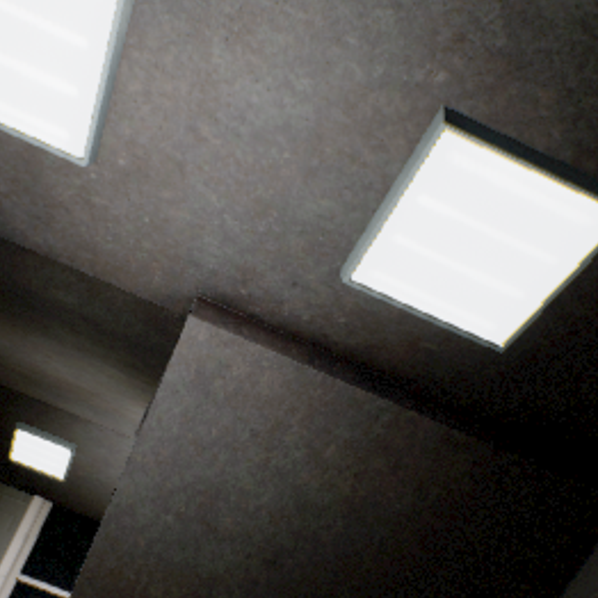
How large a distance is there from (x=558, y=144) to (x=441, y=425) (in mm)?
881

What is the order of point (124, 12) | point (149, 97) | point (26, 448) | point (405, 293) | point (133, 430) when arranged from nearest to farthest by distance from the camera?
point (124, 12), point (149, 97), point (405, 293), point (133, 430), point (26, 448)

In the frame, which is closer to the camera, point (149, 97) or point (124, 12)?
point (124, 12)

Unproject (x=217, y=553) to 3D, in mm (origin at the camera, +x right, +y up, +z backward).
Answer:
(-271, -849, -2315)

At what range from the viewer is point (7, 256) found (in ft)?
8.08

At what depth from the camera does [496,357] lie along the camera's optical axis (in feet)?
7.28

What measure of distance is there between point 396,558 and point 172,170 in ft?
4.63

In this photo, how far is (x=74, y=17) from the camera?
1.74m

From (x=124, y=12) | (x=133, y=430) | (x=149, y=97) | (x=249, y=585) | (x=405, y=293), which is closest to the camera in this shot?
(x=124, y=12)

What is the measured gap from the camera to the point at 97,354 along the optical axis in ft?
10.4

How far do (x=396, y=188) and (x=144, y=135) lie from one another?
2.15ft

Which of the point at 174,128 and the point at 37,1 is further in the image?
the point at 174,128

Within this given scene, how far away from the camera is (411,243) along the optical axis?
1970 mm

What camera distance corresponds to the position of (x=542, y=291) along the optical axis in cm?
200

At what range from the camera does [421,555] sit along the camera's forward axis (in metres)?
2.36

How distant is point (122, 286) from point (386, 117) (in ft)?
3.10

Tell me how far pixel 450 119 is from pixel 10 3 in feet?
3.41

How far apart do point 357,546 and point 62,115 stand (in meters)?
1.57

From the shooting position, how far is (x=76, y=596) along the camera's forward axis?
2311 millimetres

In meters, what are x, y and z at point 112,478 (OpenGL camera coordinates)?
(-1.58, -1.52, -5.88)

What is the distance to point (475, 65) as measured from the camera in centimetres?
174

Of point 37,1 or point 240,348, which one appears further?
point 240,348

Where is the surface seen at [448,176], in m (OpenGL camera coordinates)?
(0.34, 0.27, -1.85)
